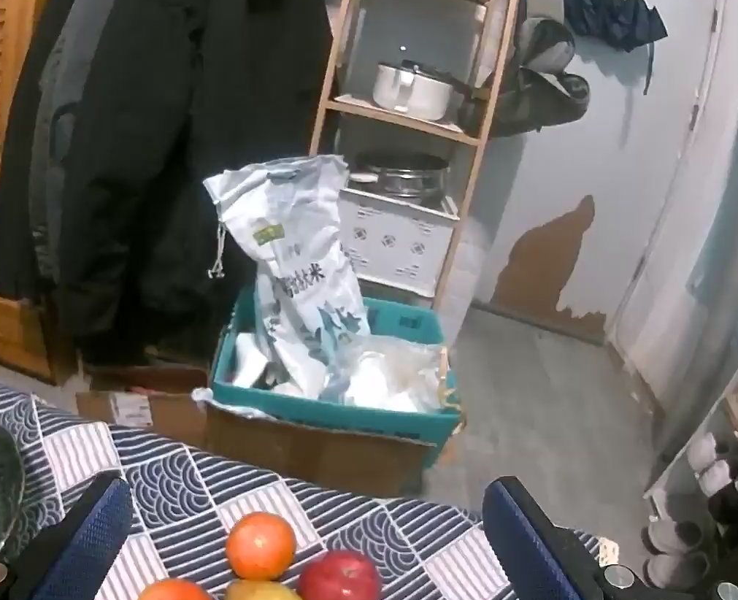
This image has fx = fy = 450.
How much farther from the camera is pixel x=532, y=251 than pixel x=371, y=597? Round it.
4 feet, approximately.

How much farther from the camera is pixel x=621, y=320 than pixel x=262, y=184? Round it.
4 feet, approximately.

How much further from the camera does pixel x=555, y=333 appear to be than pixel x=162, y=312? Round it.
I'd say 3 feet.

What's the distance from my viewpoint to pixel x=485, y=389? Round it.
Its depth is about 4 feet.

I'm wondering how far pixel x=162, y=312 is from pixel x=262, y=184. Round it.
1 foot

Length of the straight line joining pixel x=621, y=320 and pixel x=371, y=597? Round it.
Around 6 feet.

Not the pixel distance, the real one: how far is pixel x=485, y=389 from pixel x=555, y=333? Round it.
2 feet or so.

